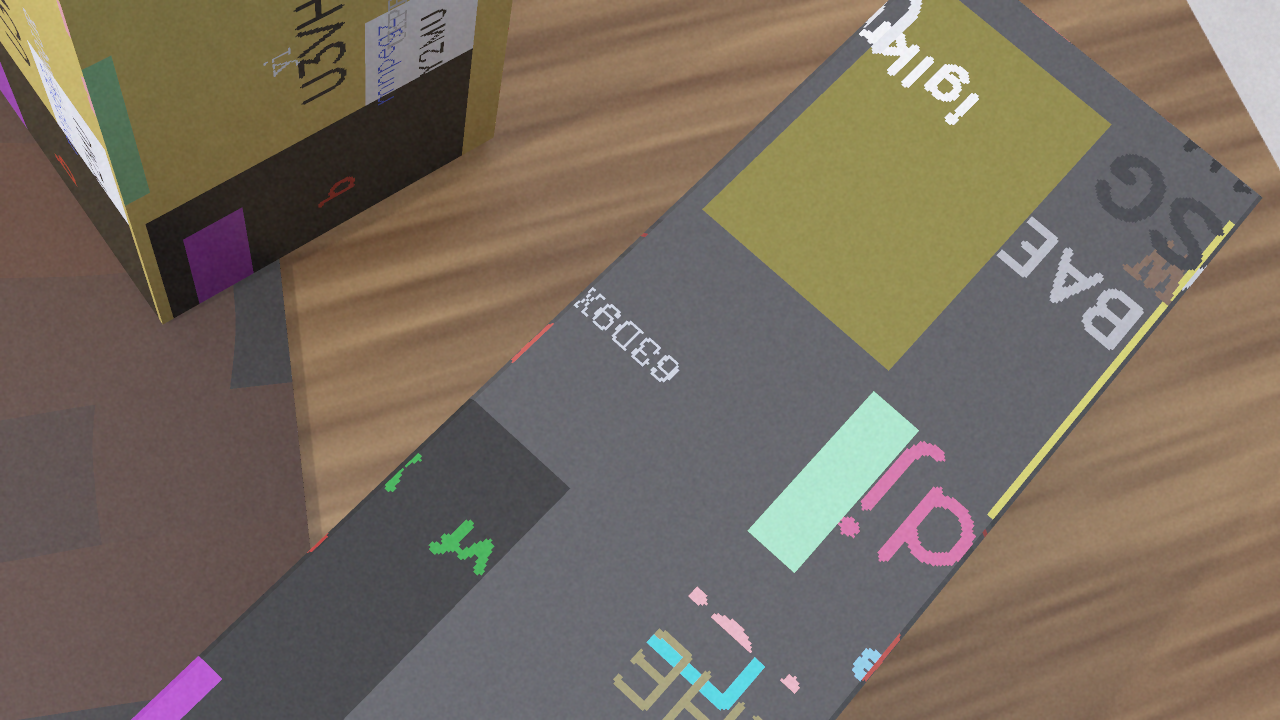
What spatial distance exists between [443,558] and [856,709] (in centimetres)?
10.3

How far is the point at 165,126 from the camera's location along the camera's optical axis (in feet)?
0.747

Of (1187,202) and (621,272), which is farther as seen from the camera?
(1187,202)

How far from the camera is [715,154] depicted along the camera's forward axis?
12.47 inches

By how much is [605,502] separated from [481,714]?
0.110 feet

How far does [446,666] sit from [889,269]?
0.090m

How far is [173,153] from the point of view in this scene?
23.5 centimetres

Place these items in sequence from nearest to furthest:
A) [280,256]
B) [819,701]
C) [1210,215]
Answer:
[819,701], [1210,215], [280,256]

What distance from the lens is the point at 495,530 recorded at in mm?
210

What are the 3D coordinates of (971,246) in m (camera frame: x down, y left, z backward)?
(-0.018, -0.052, -0.239)

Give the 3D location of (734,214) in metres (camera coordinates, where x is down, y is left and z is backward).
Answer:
(-0.022, -0.014, -0.234)

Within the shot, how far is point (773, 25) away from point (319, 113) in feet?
0.383

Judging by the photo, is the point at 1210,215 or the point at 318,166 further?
the point at 318,166

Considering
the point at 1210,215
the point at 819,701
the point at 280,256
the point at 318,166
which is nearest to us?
the point at 819,701

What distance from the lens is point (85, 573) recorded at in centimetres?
26.4

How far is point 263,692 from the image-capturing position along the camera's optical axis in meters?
0.197

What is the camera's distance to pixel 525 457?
214 mm

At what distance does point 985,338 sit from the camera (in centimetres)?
23.3

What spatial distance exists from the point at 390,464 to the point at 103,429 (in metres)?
0.051

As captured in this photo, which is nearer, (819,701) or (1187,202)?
(819,701)

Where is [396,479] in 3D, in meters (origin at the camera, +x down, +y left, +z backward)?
(0.016, 0.033, -0.210)

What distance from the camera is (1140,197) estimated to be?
247 millimetres

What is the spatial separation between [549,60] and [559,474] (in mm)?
131
